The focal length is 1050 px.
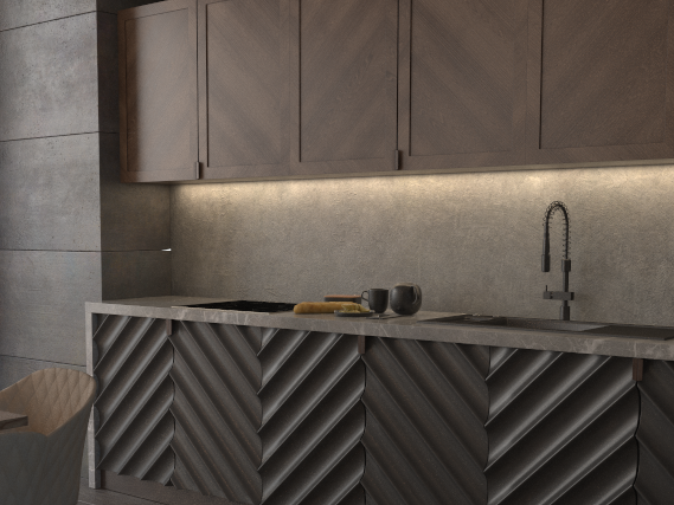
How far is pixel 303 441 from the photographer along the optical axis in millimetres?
4371

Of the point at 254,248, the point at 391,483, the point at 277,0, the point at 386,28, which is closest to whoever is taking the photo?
the point at 391,483

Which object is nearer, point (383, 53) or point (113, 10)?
point (383, 53)

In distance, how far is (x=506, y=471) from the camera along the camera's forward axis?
3.80 meters

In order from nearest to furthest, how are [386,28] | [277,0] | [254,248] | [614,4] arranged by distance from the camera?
[614,4]
[386,28]
[277,0]
[254,248]

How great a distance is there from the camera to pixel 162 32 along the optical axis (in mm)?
5126

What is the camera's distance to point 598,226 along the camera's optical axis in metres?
4.18

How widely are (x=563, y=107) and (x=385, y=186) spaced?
3.57 ft

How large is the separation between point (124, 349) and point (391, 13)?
203 centimetres

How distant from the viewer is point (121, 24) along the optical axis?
209 inches

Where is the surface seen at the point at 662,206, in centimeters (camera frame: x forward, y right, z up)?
(403, 120, 17)

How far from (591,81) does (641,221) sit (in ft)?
1.98

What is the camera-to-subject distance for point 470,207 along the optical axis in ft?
14.8

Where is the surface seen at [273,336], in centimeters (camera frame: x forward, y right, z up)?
(441, -27, -36)

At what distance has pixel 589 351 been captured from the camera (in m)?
3.57

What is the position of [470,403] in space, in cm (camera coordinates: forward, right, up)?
(386, 49, -56)

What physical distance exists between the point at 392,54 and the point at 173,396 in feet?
6.05

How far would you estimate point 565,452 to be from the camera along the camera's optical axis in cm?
365

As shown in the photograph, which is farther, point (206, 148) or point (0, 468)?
point (206, 148)

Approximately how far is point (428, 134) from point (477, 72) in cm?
31

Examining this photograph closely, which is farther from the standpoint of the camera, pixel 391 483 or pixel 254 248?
pixel 254 248

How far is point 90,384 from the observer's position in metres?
3.48

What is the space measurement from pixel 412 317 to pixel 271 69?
4.24 ft
